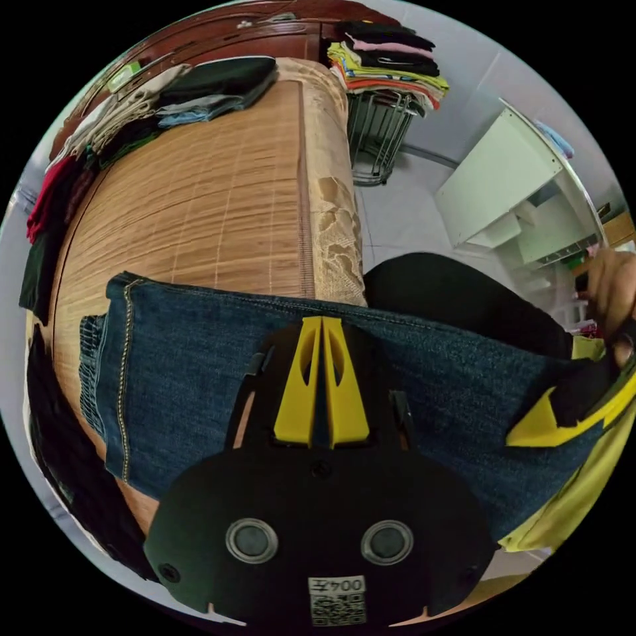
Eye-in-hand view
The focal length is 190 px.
Say how far the surface at [256, 269] is from the surface at [252, 241]. (in m) Answer: That's roughly 0.050 meters.
How far is the surface at [342, 251] located from the surface at [242, 256]? (in m) Answer: I'd say 0.150 meters.
Compute the norm of the vector from the surface at [212, 244] to the surface at [258, 256]. (in m) Answer: Estimated: 0.086 meters.
Say the depth of the surface at [242, 256]. (in m) Answer: Looks like 0.256 meters.
Say the depth of the surface at [258, 256]. (in m) Answer: I'd say 0.256 meters.
At what distance from the camera does the surface at [212, 244] appear? (in m) Answer: That's 0.257 meters.
